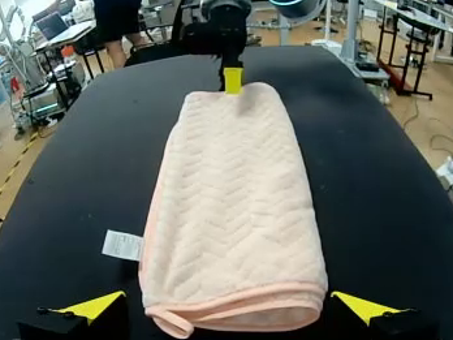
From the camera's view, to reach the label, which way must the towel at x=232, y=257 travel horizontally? left
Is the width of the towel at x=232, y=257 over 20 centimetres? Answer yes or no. no
